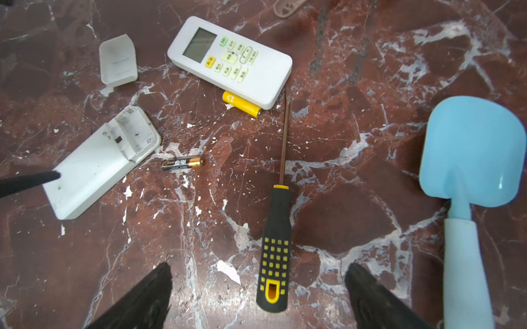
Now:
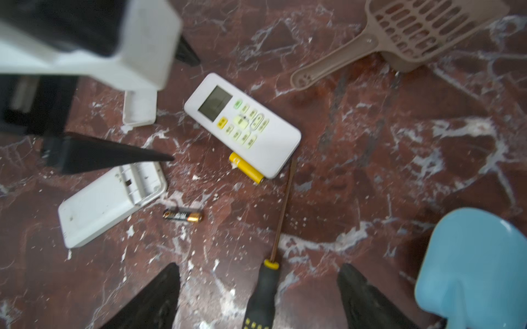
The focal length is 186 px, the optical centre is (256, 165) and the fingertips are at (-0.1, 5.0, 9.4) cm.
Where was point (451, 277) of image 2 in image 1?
[449, 164]
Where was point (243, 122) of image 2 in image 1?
[232, 57]
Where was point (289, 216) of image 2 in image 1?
[291, 143]
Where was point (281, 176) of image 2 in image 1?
[277, 107]
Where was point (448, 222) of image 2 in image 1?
[439, 110]
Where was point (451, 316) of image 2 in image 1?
[454, 197]
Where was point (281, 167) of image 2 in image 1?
[276, 96]
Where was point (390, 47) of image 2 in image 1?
out of view
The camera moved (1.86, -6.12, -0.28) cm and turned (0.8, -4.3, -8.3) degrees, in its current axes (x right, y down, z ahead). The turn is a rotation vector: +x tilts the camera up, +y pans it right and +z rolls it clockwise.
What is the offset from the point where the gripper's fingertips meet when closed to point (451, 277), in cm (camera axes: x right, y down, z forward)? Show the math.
Same point in image 1: (449, 164)
Lens distortion: small
With the camera's turn undone = (449, 164) rotated by (-0.8, 4.3, 8.3) degrees = (478, 198)
Shift in y = 198 - 277 = -79 px
Pixels from centre = 198 - 165 = 33 px
Depth = (focal length · move down - pixels from centre · move ahead) / shift = (186 · (-6.12) - 33 · (-0.28)) / (-79) = (-1138.32 - (-9.24)) / (-79) = -1129.08 / (-79) = 14.3 cm
Right of the camera ≈ 15.1 cm
Down from the camera ≈ 8.1 cm
From the fingertips = (right, down, depth) - fingertips = (15.1, 8.1, 14.3) - (-0.1, 5.0, 9.4) = (15.2, 3.1, 4.9) cm
Would closing now pinch that exact spot? no
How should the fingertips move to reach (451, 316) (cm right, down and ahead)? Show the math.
Same point in image 1: (454, 197)
Lens distortion: small, but non-square pixels can throw off triangulation
Depth ≈ 14.4 cm
Right of the camera ≈ 15.2 cm
Down from the camera ≈ 11.0 cm
From the fingertips = (right, down, depth) - fingertips = (15.2, 11.0, 14.4) - (-0.1, 5.0, 9.4) = (15.3, 6.0, 5.0) cm
Would closing now pinch that exact spot? no
